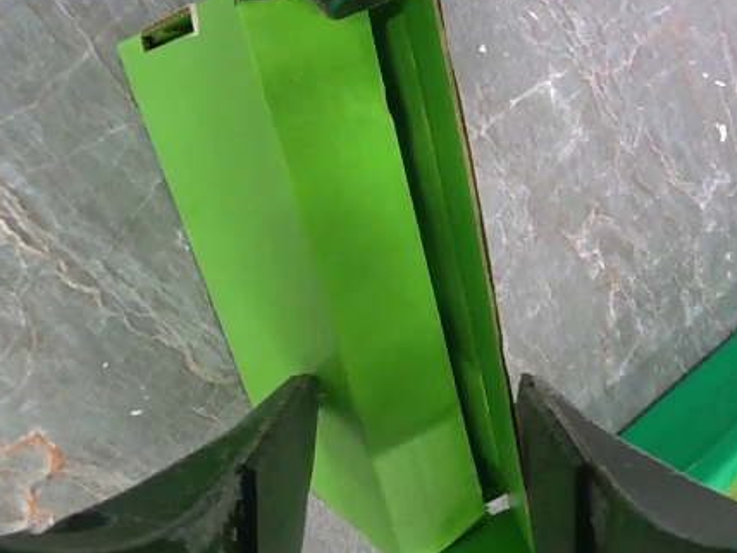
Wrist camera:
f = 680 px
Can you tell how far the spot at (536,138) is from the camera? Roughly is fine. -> around 254 mm
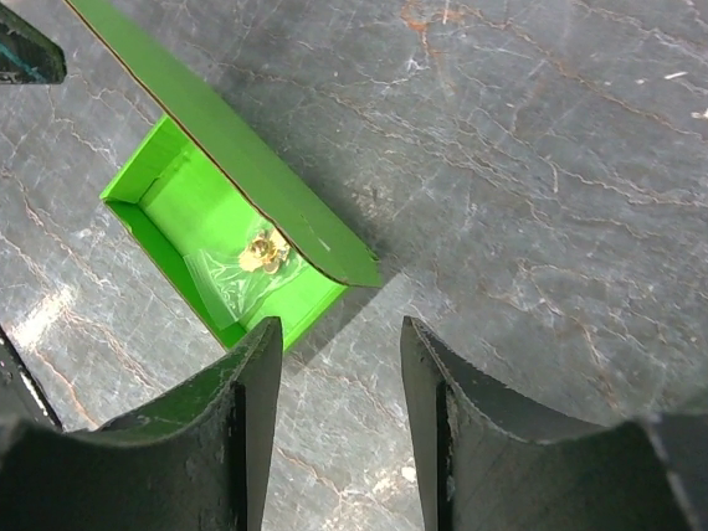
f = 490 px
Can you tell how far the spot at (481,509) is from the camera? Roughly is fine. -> around 65 mm
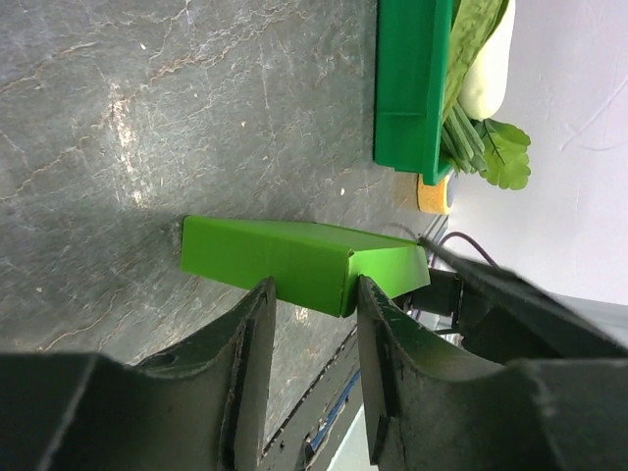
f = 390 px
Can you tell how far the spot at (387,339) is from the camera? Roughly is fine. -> around 88 mm
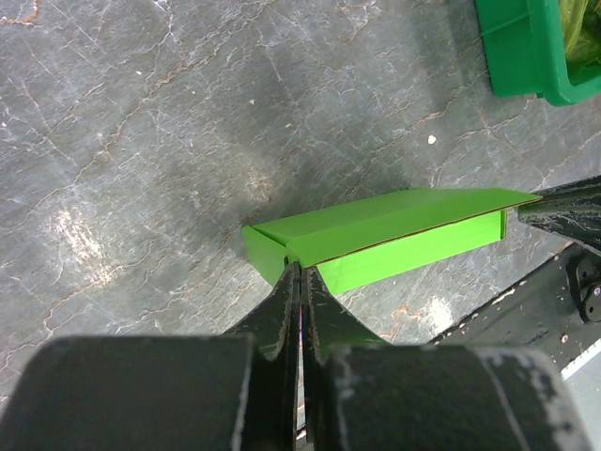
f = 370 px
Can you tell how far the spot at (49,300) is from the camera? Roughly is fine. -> around 194 mm
